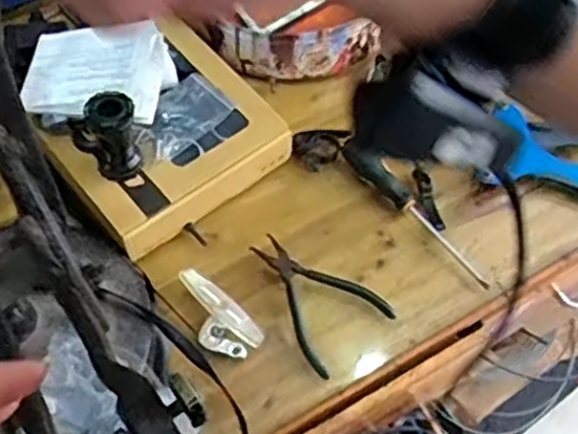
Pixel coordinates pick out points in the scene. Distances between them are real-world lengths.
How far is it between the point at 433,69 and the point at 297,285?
52.2cm

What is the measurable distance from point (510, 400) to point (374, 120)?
3.174 ft

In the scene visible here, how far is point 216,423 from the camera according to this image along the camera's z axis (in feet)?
2.235

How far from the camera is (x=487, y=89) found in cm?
27.2

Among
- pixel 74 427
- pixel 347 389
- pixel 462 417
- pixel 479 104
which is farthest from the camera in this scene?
pixel 462 417

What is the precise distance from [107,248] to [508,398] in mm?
685

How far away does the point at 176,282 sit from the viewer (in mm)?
760

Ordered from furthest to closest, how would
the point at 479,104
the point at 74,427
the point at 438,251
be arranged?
1. the point at 438,251
2. the point at 74,427
3. the point at 479,104

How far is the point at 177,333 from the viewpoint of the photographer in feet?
2.313

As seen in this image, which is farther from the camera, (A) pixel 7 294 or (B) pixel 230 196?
(B) pixel 230 196

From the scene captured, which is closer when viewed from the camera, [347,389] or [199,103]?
[347,389]

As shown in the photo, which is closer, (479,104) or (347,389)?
(479,104)

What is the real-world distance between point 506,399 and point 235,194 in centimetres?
58.0

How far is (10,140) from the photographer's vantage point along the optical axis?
0.458 m

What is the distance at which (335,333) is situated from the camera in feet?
2.444

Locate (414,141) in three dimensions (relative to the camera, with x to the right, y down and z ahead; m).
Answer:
(0.045, -0.027, 0.262)

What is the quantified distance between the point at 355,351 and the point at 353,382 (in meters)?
0.033

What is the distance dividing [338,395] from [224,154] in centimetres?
28.1

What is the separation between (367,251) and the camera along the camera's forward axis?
0.803 metres

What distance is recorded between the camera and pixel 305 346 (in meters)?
0.730

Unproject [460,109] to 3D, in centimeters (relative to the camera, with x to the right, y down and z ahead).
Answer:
(6.1, -3.9, 26.2)

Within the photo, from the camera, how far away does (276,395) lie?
2.308 ft

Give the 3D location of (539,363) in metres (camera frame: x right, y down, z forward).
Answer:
(0.389, 0.228, 1.139)
